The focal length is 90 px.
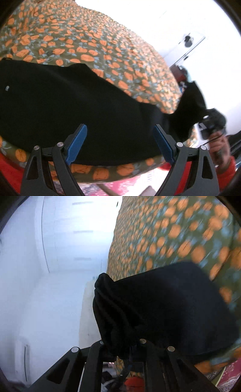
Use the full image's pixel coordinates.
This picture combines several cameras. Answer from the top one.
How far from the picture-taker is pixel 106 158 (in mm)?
166

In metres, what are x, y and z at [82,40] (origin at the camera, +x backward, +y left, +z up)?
(-0.355, 0.175, 0.281)

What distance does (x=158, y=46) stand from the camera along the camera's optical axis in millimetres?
2302

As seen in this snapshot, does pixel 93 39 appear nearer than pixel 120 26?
Yes

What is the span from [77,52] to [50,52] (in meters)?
0.10

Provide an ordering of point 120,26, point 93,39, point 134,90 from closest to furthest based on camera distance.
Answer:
point 134,90, point 93,39, point 120,26

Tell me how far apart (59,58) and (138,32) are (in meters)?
2.28

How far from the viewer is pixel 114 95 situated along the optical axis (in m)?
0.26

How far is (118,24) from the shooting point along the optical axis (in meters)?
1.05

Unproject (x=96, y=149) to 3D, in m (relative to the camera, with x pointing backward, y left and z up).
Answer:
(-0.164, 0.045, -0.101)

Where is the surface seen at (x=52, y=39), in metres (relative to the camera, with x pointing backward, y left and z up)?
(-0.252, 0.285, 0.256)

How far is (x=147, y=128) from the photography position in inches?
10.38

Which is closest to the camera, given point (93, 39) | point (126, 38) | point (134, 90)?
point (134, 90)

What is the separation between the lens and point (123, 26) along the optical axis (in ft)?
3.71

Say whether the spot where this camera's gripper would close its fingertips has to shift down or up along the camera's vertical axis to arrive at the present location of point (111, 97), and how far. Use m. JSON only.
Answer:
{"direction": "up", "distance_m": 0.041}

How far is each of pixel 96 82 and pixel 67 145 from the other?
0.20 meters

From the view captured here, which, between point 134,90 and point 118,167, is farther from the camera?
point 134,90

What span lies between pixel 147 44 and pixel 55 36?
1.43m

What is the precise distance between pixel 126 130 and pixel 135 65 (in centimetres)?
38.2

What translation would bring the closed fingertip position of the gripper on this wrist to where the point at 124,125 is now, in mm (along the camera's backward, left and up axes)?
(-98, -14, -31)

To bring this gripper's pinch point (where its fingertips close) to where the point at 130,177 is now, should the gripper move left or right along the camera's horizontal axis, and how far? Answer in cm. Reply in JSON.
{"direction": "right", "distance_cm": 2.8}

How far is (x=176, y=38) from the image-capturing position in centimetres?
203.4

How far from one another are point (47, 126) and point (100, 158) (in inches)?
4.82

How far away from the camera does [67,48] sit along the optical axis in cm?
27.5

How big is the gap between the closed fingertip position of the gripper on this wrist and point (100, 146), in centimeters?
8.3

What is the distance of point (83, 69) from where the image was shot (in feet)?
0.75

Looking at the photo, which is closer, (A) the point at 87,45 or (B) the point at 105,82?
(B) the point at 105,82
